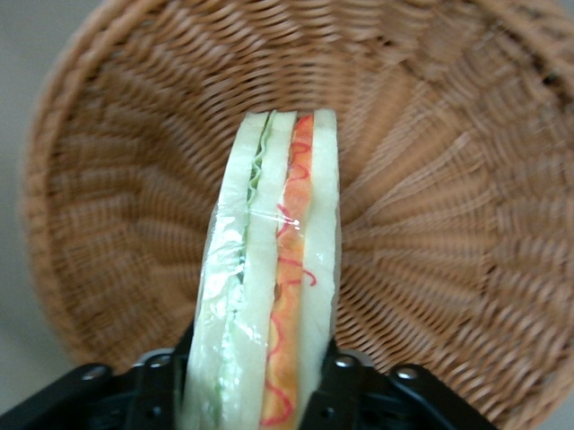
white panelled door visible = no
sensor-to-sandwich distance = 126 mm
